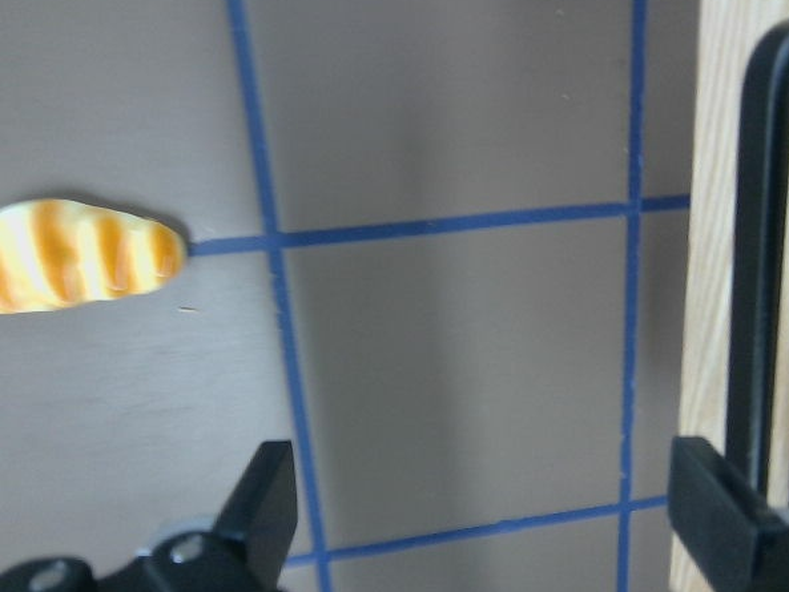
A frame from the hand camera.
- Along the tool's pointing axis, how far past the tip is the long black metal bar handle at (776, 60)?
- 2.6 centimetres along the approach axis.
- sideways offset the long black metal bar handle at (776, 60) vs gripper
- Best guess: 7.7 centimetres right.
